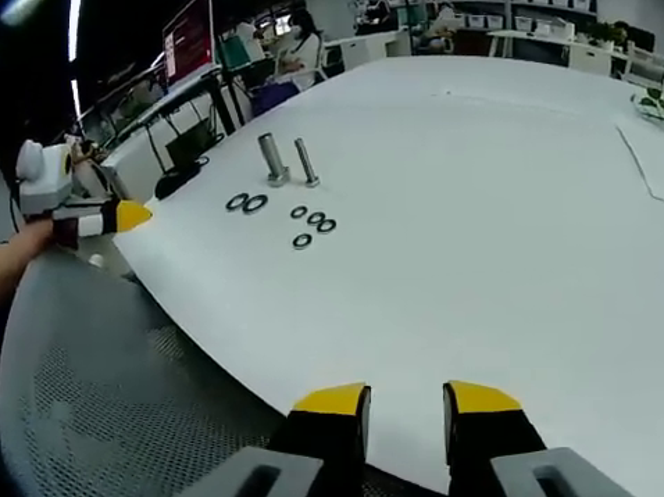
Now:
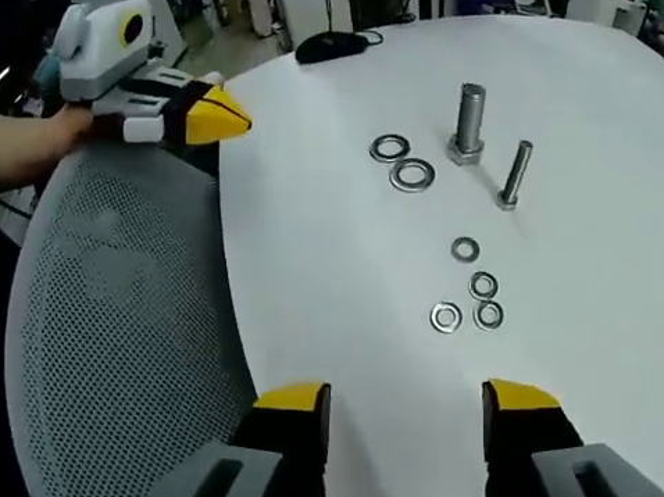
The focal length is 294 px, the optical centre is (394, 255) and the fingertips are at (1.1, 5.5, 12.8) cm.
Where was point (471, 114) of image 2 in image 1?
[270, 151]
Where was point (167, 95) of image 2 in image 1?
[95, 206]
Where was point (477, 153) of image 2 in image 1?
[285, 172]
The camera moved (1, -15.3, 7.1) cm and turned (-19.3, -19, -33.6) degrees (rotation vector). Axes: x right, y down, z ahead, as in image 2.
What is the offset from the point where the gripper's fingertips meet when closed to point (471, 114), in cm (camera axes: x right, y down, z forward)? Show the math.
Match in image 1: (270, 151)
Lens distortion: too large to triangulate
Estimated depth: about 19.0 cm
Right of the camera: about 5.6 cm
Down from the camera: about -10.2 cm
Offset = (right, down, depth) - fingertips = (5.6, -10.2, 19.0) - (1.1, 5.5, 12.8) = (4.5, -15.7, 6.2) cm
Would closing now pinch that exact spot? no
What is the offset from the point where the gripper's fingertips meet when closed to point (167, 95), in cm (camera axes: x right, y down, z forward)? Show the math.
Match in image 1: (95, 206)
Lens distortion: too large to triangulate
Estimated depth: about 14.3 cm
Right of the camera: about -16.9 cm
Down from the camera: about -12.0 cm
Offset = (right, down, depth) - fingertips = (-16.9, -12.0, 14.3) - (1.1, 5.5, 12.8) = (-18.0, -17.5, 1.5) cm
Would closing now pinch that exact spot? no
